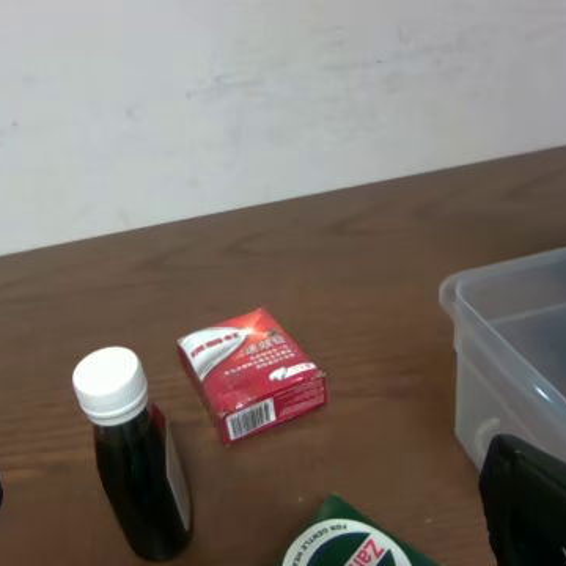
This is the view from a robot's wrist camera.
From the middle of the image, which direction, left or right, should a sideways sweep go so that it meets the container near 525,305 on its way to the border?
(1) left (2) right
-> (2)
To approach the white cap near 109,378, should a gripper at the image's centre head left or right in the picture?
(1) left (2) right
-> (1)
Reading the picture downward from its upper edge, which comes last, the bottle near 140,472 or the white cap near 109,378?
(1) the white cap (2) the bottle
-> (2)
A crop window starts centred on the image; to bring it closer to the white cap near 109,378, should it slide left or right?
(1) right (2) left
-> (2)
